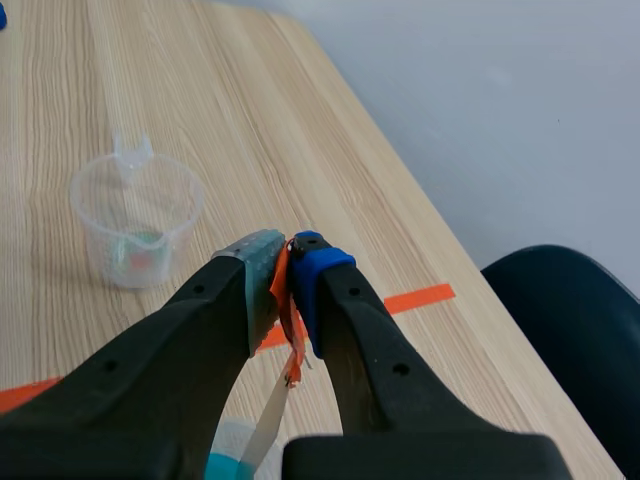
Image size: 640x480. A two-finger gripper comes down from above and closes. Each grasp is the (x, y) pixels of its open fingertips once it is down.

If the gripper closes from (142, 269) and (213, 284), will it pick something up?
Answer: No

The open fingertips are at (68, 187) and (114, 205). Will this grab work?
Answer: Yes

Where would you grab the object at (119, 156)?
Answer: [[59, 215], [105, 215]]

